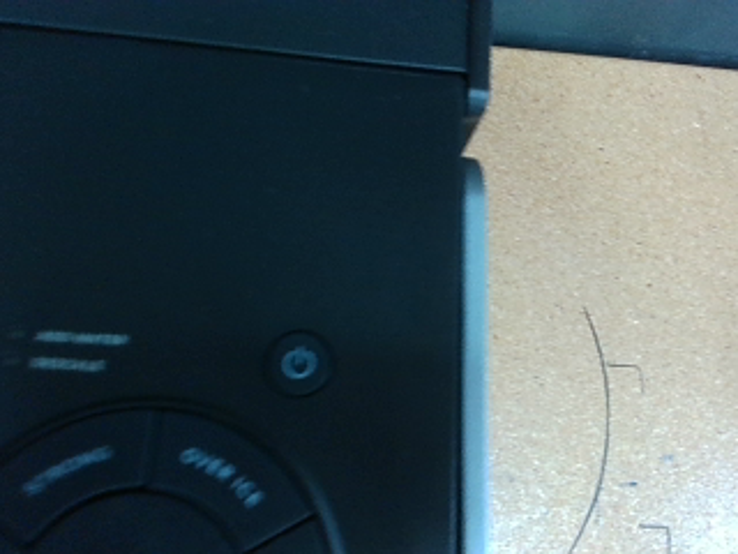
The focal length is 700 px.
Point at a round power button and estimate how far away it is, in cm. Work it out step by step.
Position in the image: (300, 368)
Edge pixels: (268, 363), (330, 363)
Size in pixels = 330 − 268 = 62 px
Real size ≈ 1.1 cm
Distance from the camera = focal length × real size ÷ size in pixels = 700 × 1.1 ÷ 62 = 12.4 cm
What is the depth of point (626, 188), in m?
0.499
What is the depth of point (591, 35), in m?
0.531
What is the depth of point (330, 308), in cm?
13.3
